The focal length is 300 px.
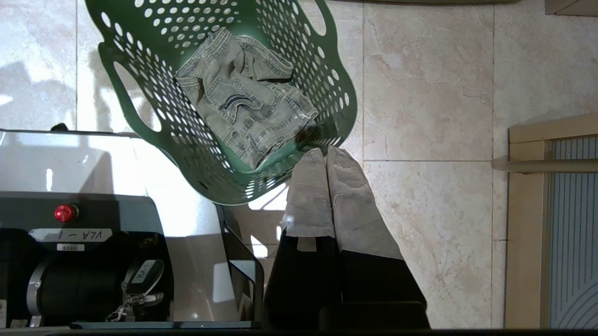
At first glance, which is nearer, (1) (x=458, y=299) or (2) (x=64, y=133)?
(2) (x=64, y=133)

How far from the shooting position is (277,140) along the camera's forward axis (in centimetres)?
63.0

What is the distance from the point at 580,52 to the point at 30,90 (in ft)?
4.584

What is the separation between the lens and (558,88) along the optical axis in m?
0.781

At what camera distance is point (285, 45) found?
613 mm

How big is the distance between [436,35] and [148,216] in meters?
0.786

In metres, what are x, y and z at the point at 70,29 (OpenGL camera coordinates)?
(-0.538, 0.338, -0.698)

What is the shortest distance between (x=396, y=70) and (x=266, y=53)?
34.3 cm

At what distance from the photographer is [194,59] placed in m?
0.719

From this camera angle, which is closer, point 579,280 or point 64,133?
point 64,133

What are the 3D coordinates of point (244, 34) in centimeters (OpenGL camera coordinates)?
(-12.9, 33.5, -72.5)

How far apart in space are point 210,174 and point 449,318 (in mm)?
740

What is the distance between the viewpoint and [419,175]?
77.0 cm

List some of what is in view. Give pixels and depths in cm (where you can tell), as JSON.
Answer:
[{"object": "wooden-framed panel", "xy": [537, 164], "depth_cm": 60.3}, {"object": "denim", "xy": [247, 112], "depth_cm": 65.8}, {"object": "basket", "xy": [186, 139]}]

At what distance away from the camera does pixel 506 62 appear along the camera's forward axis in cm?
76.9

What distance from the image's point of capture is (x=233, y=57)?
0.636 meters

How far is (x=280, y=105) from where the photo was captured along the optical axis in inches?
26.13
